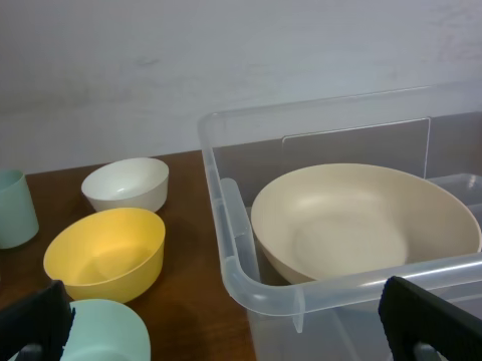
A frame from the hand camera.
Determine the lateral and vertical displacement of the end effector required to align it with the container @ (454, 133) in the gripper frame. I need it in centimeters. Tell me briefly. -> You'd move 29.2 cm to the right and 5.7 cm down.
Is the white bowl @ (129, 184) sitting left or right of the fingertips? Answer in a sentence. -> The side of the gripper that the white bowl @ (129, 184) is on is the left.
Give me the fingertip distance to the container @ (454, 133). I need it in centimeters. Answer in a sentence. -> From the end effector fingertips to the container @ (454, 133) it is 44.8 cm.
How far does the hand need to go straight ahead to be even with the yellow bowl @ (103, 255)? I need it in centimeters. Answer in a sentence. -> In the pointing direction, the distance still to close between the jaws and the yellow bowl @ (103, 255) is 22.6 cm.
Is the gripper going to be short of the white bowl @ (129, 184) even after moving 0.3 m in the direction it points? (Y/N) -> Y
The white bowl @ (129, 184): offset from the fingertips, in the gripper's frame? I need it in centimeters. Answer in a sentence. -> The gripper should go 15.4 cm to the left, 15.1 cm down and 37.6 cm forward.
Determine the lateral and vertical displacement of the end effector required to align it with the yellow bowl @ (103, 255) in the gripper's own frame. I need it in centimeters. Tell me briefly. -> Move 14.4 cm to the left and 16.8 cm down.
